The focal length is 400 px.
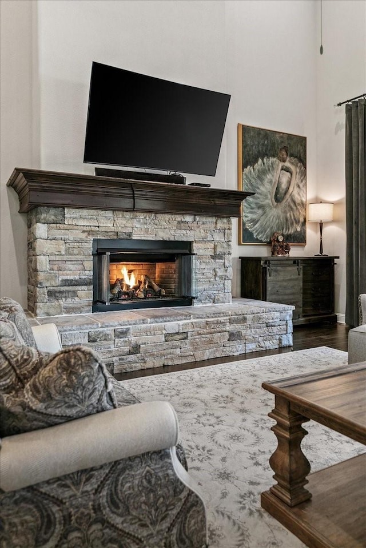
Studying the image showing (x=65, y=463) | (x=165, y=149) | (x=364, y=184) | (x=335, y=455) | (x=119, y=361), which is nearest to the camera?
(x=65, y=463)

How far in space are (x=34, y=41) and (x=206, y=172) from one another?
209cm

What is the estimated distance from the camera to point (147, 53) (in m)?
4.25

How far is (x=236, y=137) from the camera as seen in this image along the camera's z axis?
5246 millimetres

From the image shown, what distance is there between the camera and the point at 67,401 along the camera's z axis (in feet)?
3.48

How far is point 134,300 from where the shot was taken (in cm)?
409

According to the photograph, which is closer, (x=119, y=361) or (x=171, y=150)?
(x=119, y=361)

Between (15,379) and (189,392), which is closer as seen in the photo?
(15,379)

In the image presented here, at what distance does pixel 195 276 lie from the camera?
14.1 ft

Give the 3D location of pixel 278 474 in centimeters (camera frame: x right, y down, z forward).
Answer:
(36, 76, 153)

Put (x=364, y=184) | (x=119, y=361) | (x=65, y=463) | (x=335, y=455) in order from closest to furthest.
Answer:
1. (x=65, y=463)
2. (x=335, y=455)
3. (x=119, y=361)
4. (x=364, y=184)

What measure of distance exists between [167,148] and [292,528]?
3.49m

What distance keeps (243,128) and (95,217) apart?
8.56 feet

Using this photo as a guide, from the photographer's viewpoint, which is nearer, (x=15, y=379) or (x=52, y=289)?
(x=15, y=379)

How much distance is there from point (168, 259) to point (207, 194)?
0.80 m

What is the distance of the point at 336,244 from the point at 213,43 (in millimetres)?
3107

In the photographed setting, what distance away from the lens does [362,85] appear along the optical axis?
529cm

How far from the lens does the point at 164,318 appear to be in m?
3.57

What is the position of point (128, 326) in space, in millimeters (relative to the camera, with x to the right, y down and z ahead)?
(-463, 443, 3416)

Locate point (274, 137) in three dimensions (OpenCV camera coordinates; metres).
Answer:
(1.26, -1.88, 5.52)

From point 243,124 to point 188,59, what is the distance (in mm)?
1175

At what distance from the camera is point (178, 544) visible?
3.81ft

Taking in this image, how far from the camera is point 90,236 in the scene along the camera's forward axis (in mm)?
3746
